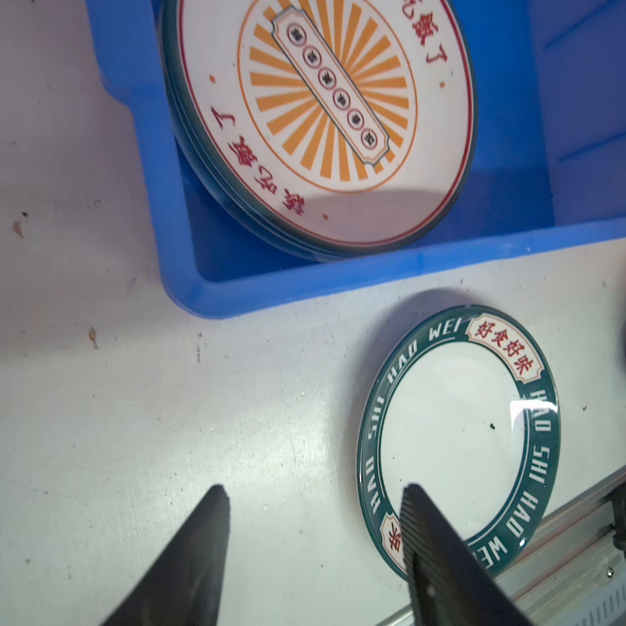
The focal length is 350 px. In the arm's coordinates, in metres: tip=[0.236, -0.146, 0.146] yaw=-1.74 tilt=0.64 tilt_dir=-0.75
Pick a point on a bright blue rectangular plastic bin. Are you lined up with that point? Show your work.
Bright blue rectangular plastic bin: pixel (579, 175)
Going straight down, the gripper lands at: (228, 406)
Gap right in the picture ≈ 0.296 m
Gap up in the picture ≈ 0.171 m
Picture right, in the arm's axes = (cos(yaw), sin(yaw)) = (cos(-1.74), sin(-1.74)) = (-0.168, -0.986)
Picture up, in the arm's axes = (-sin(yaw), cos(yaw)) = (0.986, -0.168)
Move = gap right × picture right + gap up × picture up = 0.296 × (-0.168, -0.986) + 0.171 × (0.986, -0.168) = (0.119, -0.321) m
New position = tip + move = (0.236, -0.146) + (0.119, -0.321) = (0.355, -0.467) m
Distance to move = √(0.119² + (-0.321)²) = 0.342 m
Lined up (within 0.02 m)? 0.342 ≥ 0.02, so no
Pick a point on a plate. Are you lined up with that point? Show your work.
Plate: pixel (460, 420)
Going straight down, the gripper lands at: (228, 406)
Gap right in the picture ≈ 0.186 m
Gap up in the picture ≈ -0.024 m
Picture right, in the arm's axes = (cos(yaw), sin(yaw)) = (cos(-1.74), sin(-1.74)) = (-0.168, -0.986)
Picture up, in the arm's axes = (-sin(yaw), cos(yaw)) = (0.986, -0.168)
Move = gap right × picture right + gap up × picture up = 0.186 × (-0.168, -0.986) + (-0.024) × (0.986, -0.168) = (-0.055, -0.179) m
New position = tip + move = (0.236, -0.146) + (-0.055, -0.179) = (0.181, -0.325) m
Distance to move = √((-0.055)² + (-0.179)²) = 0.187 m
Lined up (within 0.02 m)? 0.187 ≥ 0.02, so no
